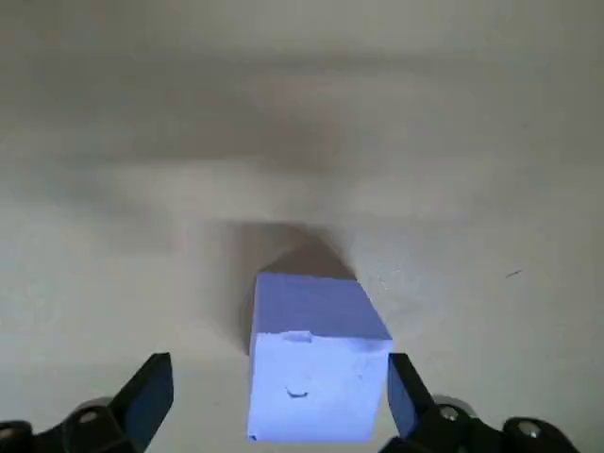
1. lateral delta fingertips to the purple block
Right: 1.6 cm
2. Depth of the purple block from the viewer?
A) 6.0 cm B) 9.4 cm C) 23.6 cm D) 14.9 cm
D
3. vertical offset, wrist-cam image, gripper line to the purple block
Up: 0.8 cm
